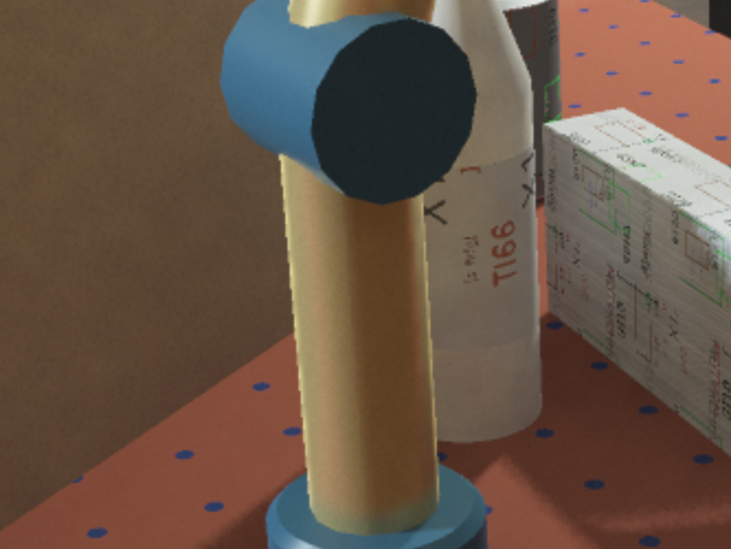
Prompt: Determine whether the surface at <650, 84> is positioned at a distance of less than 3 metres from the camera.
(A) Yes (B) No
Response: A

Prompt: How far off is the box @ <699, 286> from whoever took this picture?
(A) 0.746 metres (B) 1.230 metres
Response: A

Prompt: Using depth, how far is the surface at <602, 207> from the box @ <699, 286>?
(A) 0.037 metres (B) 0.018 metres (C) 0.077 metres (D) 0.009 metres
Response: C

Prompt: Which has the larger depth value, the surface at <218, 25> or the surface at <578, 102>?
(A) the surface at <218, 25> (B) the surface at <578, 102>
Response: B

